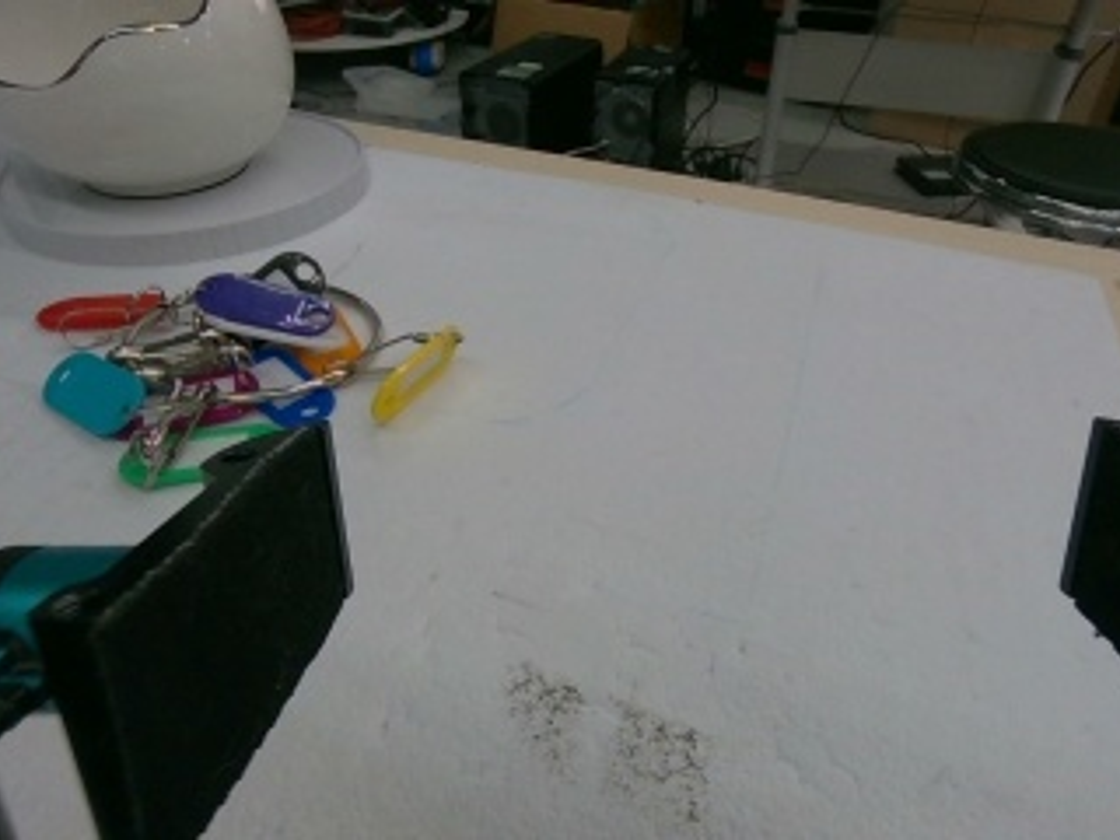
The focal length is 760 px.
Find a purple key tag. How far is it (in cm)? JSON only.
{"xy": [250, 306], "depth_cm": 26.9}
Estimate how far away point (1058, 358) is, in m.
0.298
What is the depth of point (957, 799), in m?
0.164
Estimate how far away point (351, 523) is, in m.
0.218
